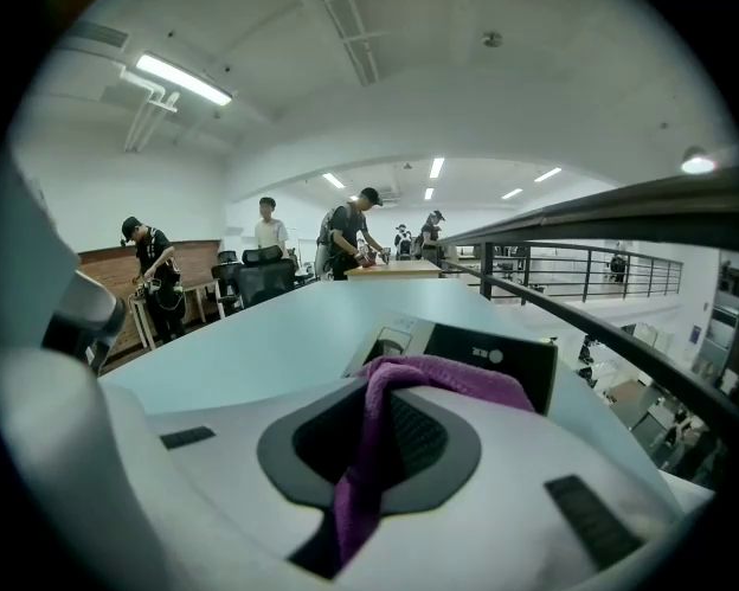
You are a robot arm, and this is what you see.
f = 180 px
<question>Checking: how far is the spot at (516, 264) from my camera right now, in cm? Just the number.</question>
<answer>218.6</answer>
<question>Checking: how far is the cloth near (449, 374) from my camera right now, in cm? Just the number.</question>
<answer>10.0</answer>
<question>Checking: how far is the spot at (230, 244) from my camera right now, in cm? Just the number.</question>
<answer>284.9</answer>
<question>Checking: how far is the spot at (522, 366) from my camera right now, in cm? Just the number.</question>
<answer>9.0</answer>
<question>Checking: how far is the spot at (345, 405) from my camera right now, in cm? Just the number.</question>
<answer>8.2</answer>
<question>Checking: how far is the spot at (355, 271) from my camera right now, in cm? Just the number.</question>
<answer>156.4</answer>
